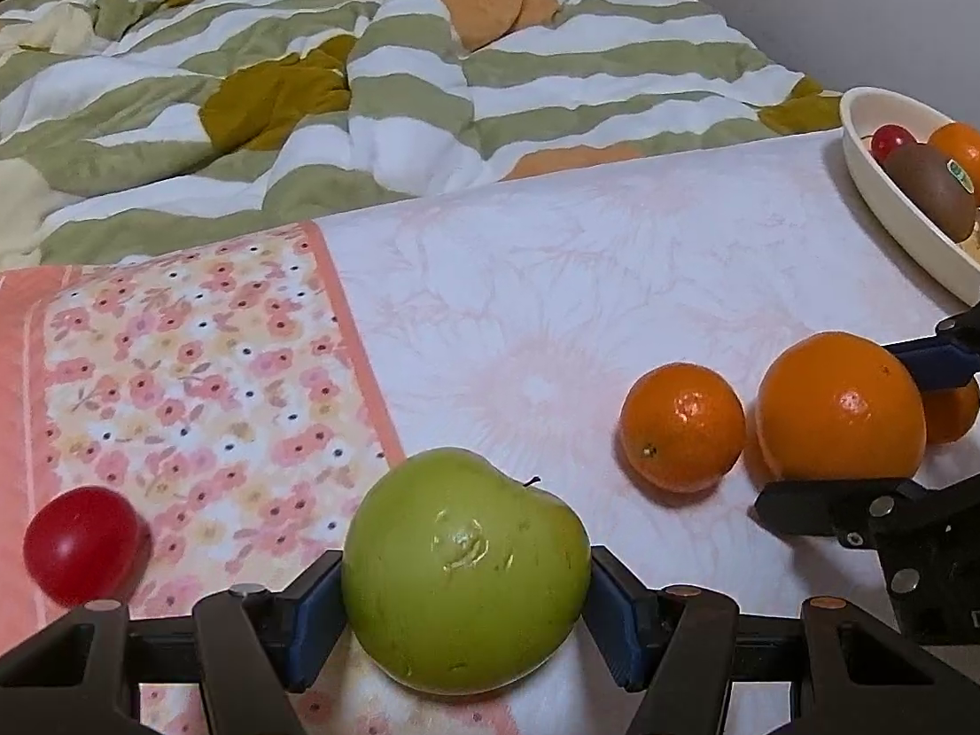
<question>Which is nearer the right edge of the frame, the green apple or the cherry tomato at pixel x=87, y=542?</question>
<answer>The green apple</answer>
<question>In this frame rotated by 180 degrees, is the green apple to the right or left of the cherry tomato at pixel x=87, y=542?</question>
<answer>Left</answer>
